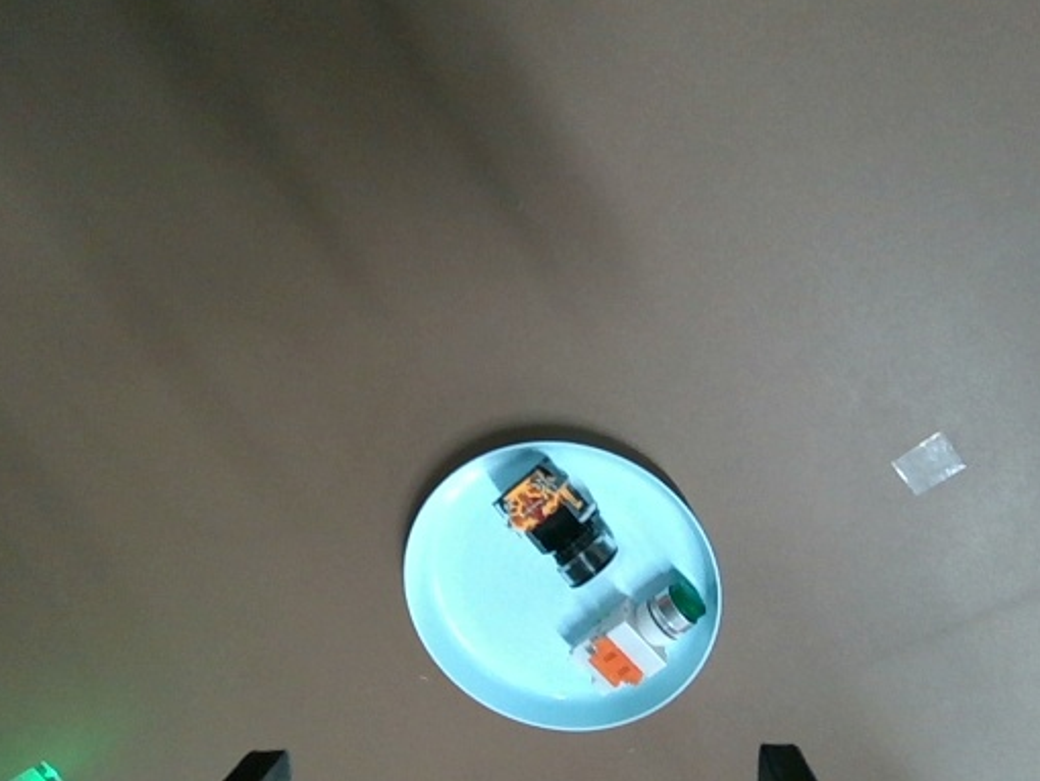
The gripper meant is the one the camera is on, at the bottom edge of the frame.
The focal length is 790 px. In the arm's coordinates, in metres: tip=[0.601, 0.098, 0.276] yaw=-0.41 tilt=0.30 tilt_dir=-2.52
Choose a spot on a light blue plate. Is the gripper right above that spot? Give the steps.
Light blue plate: pixel (498, 618)
Where the gripper would land: (642, 404)
Gap right in the picture ~ -0.086 m
Gap up in the picture ~ -0.136 m
Picture right, in the arm's axes = (cos(yaw), sin(yaw)) = (cos(-0.41), sin(-0.41)) = (0.917, -0.399)
Picture up, in the arm's axes = (-sin(yaw), cos(yaw)) = (0.399, 0.917)
Move = gap right * picture right + gap up * picture up = -0.086 * (0.917, -0.399) + (-0.136) * (0.399, 0.917) = (-0.133, -0.090) m
Goal = tip + move = (0.601, 0.098) + (-0.133, -0.090) = (0.468, 0.008) m
Length of the move = sqrt((-0.133)**2 + (-0.090)**2) = 0.161 m
Lined up (within 0.02 m)? 0.161 >= 0.02, so no
